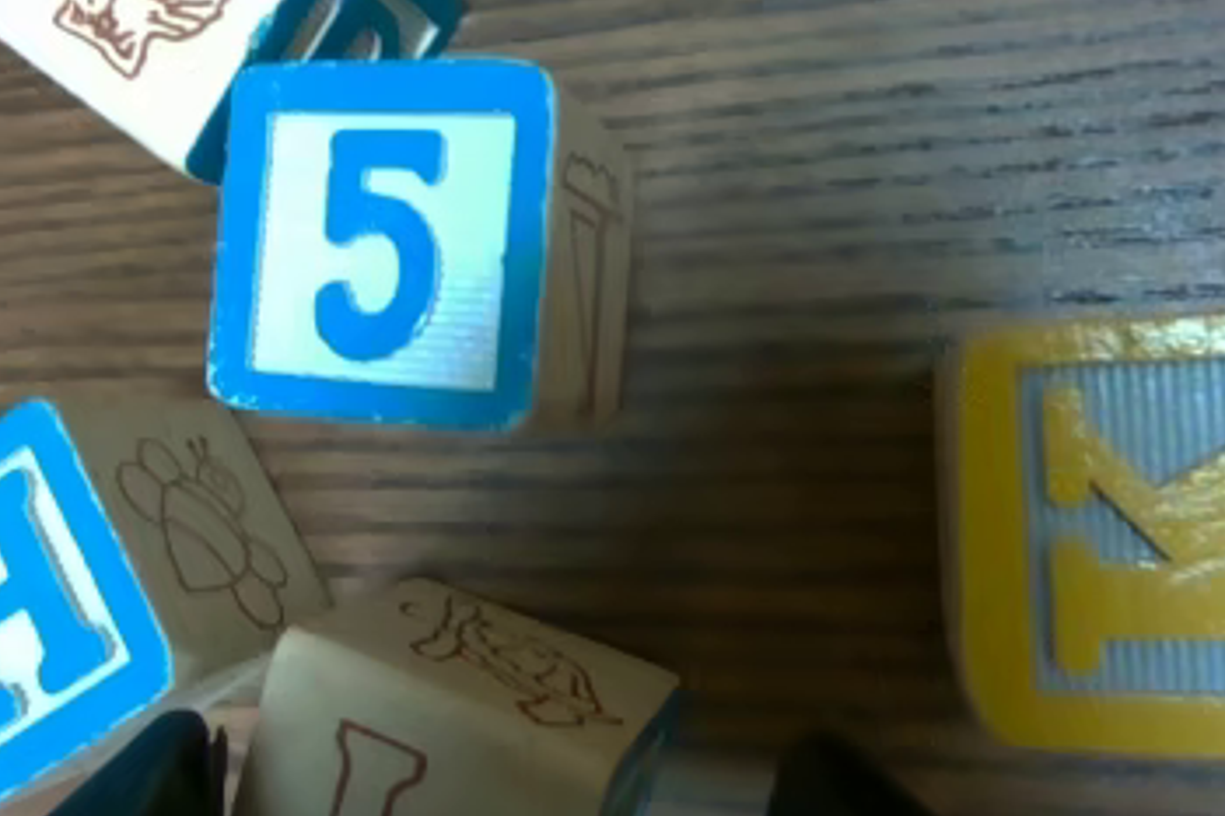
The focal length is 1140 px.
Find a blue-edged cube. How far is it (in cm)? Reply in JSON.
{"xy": [425, 194], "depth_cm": 9.2}
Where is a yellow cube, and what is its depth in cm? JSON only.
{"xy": [1205, 460], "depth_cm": 7.6}
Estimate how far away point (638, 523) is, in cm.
11.7
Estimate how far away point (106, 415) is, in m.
0.109
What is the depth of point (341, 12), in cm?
10.5
